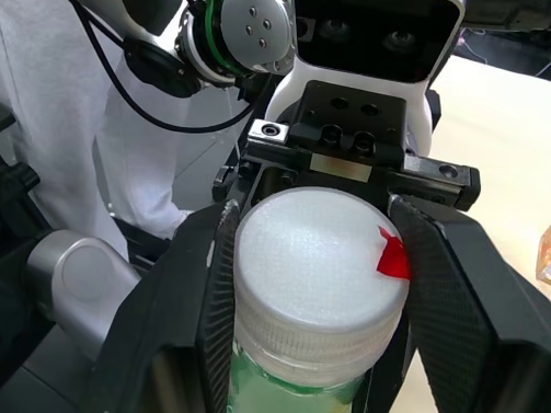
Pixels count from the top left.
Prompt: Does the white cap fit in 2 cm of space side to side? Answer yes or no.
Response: no

